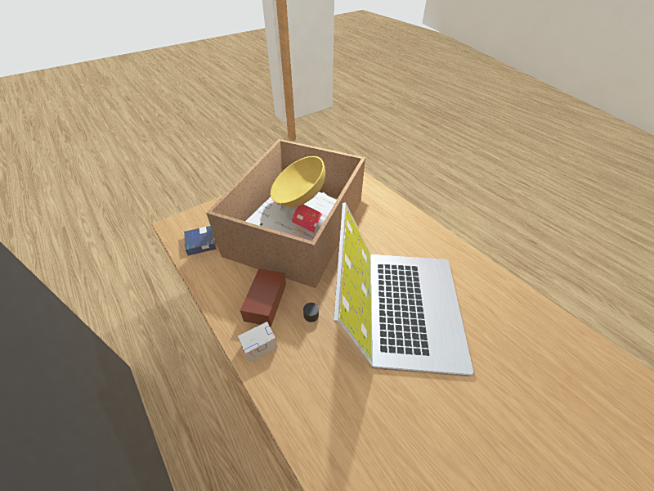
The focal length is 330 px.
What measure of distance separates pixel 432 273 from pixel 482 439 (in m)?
0.402

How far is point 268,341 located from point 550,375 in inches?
24.78

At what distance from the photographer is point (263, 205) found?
3.368 feet

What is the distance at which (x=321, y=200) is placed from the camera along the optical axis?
43.12 inches

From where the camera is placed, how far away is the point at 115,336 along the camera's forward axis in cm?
149.4

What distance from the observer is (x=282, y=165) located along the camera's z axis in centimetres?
115.0

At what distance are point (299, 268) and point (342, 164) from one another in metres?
0.397

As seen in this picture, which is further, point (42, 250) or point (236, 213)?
point (42, 250)

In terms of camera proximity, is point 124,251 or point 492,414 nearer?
point 492,414

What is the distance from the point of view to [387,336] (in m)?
0.778

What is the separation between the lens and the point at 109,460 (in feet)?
2.572

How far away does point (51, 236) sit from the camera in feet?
6.332

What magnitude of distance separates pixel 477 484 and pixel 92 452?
803 millimetres

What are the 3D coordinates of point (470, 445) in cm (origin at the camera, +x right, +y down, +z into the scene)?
(27.7, 38.6, 63.5)

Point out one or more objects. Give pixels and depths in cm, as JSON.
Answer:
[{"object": "box", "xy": [257, 341], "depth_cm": 73.0}, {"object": "bowl", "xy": [299, 182], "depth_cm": 99.5}]

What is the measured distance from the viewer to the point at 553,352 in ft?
2.512

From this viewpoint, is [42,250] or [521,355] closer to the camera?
[521,355]

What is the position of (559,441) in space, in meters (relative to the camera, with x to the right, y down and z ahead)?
(0.453, 0.381, 0.641)
